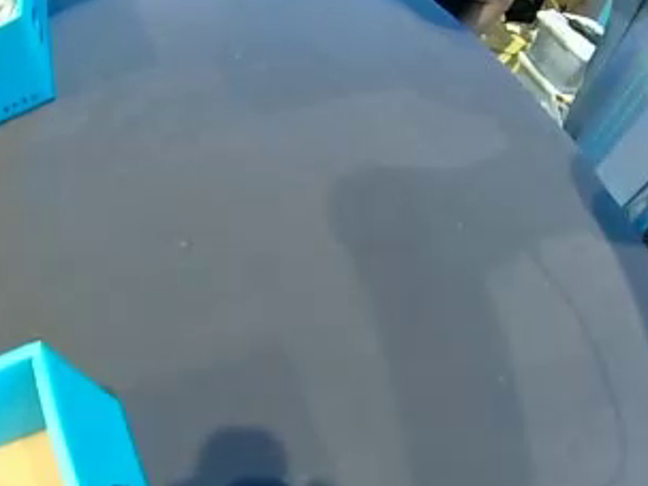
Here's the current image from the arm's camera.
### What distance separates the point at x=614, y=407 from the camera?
About 0.378 m from the camera.

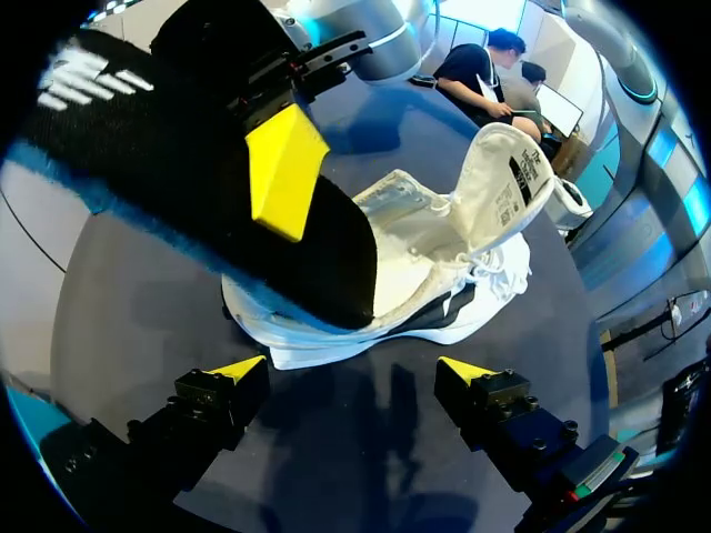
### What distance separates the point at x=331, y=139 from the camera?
About 0.359 m from the camera.

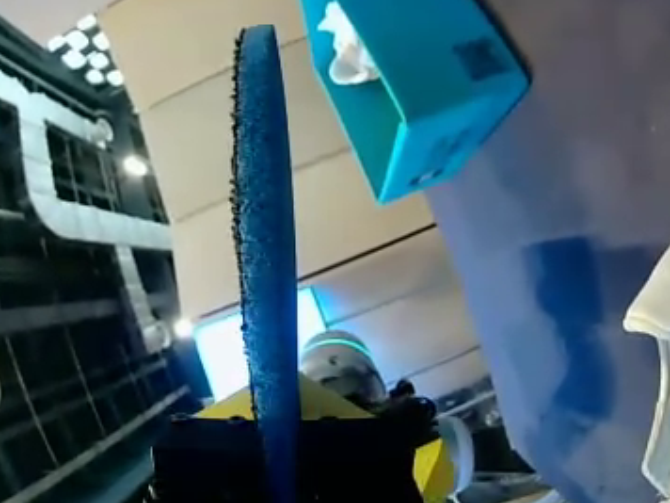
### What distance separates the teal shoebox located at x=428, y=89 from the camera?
About 0.327 m from the camera.

